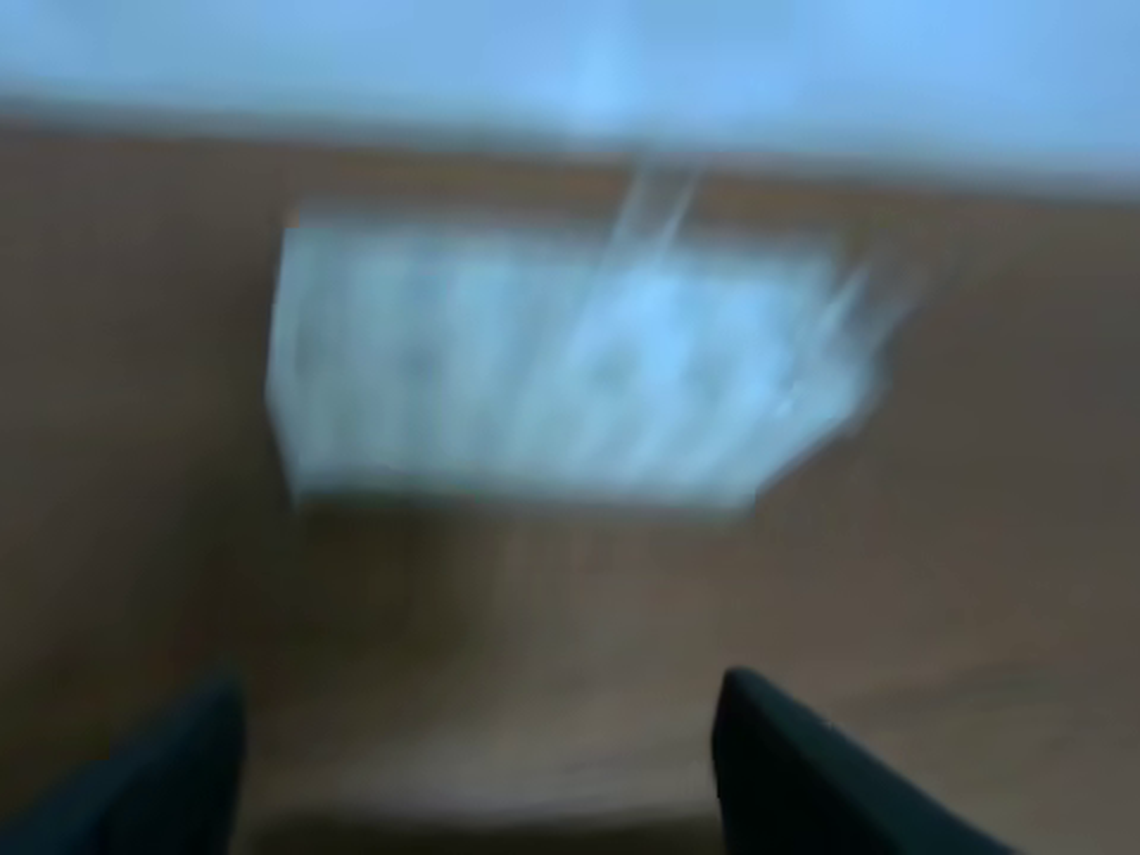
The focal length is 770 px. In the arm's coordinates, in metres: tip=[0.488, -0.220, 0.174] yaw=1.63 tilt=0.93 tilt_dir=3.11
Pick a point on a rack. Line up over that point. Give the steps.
Rack: pixel (559, 357)
Going straight down, the gripper lands at: (414, 770)
Error right in the image ≈ 0.032 m
Error up in the image ≈ 0.110 m
Image right, in the arm's axes = (cos(yaw), sin(yaw)) = (cos(1.63), sin(1.63)) = (-0.059, 0.998)
Image up, in the arm's axes = (-sin(yaw), cos(yaw)) = (-0.998, -0.059)
Move = error right × image right + error up × image up = 0.032 × (-0.059, 0.998) + 0.110 × (-0.998, -0.059) = (-0.112, 0.025) m
Target = tip + move = (0.488, -0.220) + (-0.112, 0.025) = (0.376, -0.195) m
Length of the move = √((-0.112)² + 0.025²) = 0.115 m
Lined up already (within 0.02 m)? 0.115 ≥ 0.02, so no
